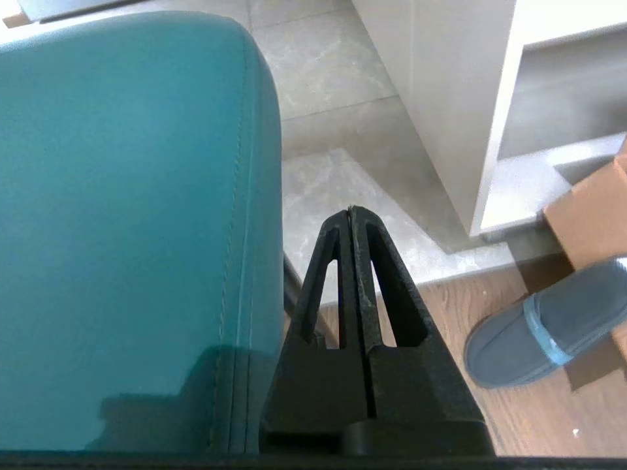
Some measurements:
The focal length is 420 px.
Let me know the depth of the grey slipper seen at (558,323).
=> 59.2 cm
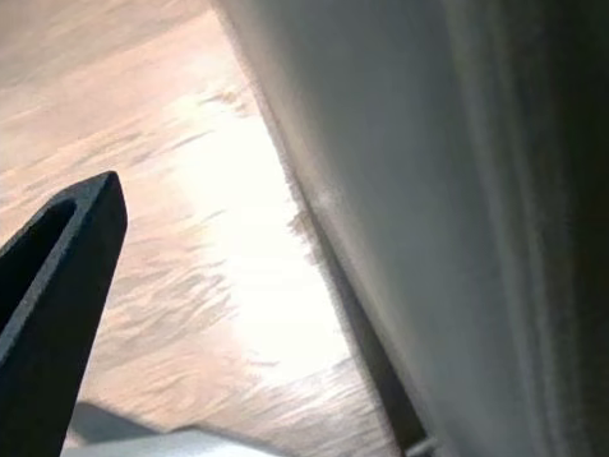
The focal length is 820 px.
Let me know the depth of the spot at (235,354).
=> 100.1 cm
